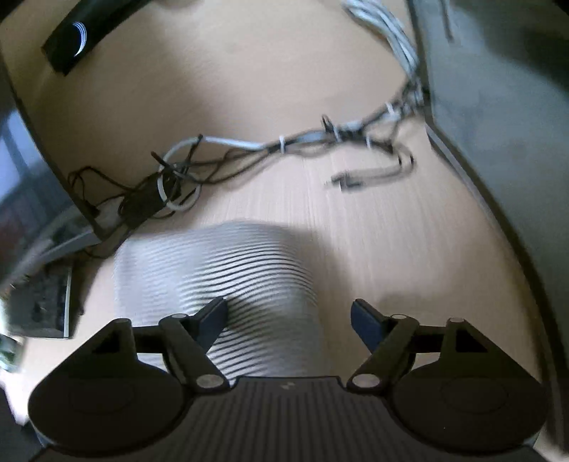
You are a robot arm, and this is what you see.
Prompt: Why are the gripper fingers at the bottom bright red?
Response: They aren't red, the gripper fingers are black.

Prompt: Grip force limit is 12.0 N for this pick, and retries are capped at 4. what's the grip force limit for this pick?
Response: 12.0 N

Prompt: The surface at x=469, y=105 vs the surface at x=198, y=164: is the first one nearer the camera? Yes or no?
Response: Yes.

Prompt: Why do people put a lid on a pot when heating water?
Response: A lid traps heat and steam so the water boils faster.

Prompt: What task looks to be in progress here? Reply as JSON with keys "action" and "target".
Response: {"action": "grasp or handle", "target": "shiny white-grey rounded object"}

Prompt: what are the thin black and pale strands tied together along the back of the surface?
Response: bundled cables

